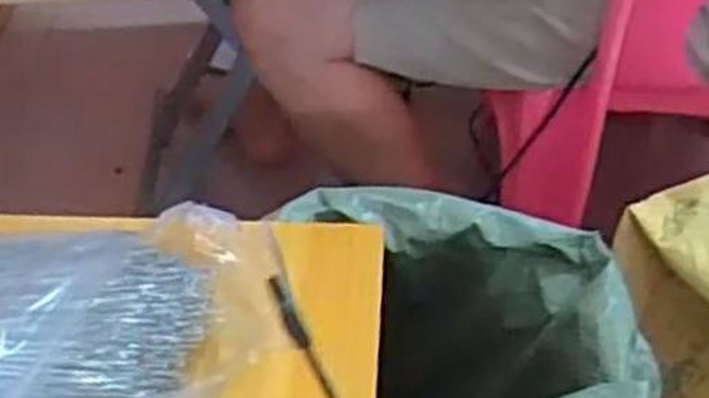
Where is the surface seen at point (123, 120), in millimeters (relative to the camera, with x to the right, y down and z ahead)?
(-383, -130, 1655)

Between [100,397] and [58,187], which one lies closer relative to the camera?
[100,397]

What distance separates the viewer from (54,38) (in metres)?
1.53

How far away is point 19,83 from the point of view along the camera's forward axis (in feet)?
5.01

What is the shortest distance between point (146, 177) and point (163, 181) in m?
0.03

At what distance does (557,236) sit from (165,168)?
76.6 cm

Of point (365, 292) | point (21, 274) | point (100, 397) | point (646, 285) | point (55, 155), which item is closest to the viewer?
point (100, 397)

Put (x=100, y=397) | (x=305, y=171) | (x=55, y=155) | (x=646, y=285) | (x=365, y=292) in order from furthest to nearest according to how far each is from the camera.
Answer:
(x=55, y=155) > (x=305, y=171) > (x=646, y=285) > (x=365, y=292) > (x=100, y=397)

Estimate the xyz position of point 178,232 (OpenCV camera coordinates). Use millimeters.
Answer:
(-102, 19, 578)

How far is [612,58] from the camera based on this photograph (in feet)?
3.24

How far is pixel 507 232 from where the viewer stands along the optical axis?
819mm

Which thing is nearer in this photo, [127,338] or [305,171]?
[127,338]

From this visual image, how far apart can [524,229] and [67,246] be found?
383 millimetres

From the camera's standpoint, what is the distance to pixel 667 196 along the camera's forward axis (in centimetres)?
89.5

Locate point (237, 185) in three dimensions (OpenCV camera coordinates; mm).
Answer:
(-170, -19, 1463)

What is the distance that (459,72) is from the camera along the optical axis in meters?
1.02

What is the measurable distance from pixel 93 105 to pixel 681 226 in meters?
1.03

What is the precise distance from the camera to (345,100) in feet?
3.28

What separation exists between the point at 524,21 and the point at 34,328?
0.58 m

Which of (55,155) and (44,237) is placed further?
(55,155)

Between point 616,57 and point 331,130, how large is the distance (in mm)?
277

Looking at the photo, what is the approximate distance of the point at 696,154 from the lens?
4.810ft

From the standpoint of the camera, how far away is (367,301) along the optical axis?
62.8 centimetres
